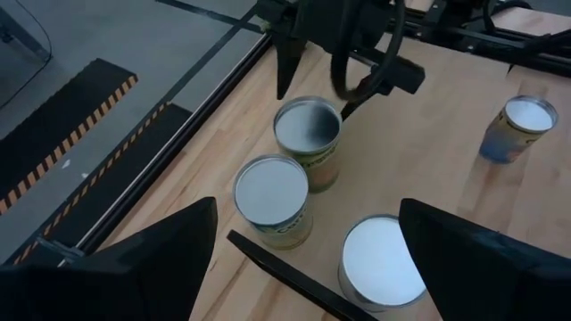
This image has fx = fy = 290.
I'm wondering whether the small can seen at (526, 119) is less wide than 20 centimeters.
yep

Is it the small can seen at (526, 119) or the silver-topped can seen at (308, 119) that's farther from the camera?
the small can

Tell me the distance between the small can seen at (526, 119) and the silver-topped can seen at (308, 119).
approx. 35.9 centimeters

